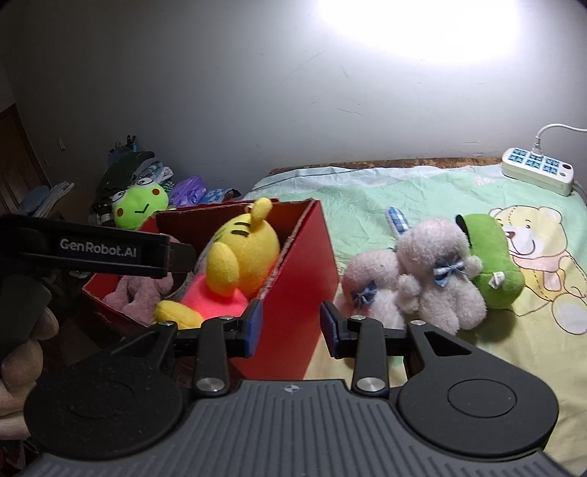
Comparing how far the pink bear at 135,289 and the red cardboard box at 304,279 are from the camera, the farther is the pink bear.
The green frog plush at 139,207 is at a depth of 55.3 cm.
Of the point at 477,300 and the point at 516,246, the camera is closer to the point at 477,300.
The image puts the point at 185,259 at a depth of 16.9 cm.
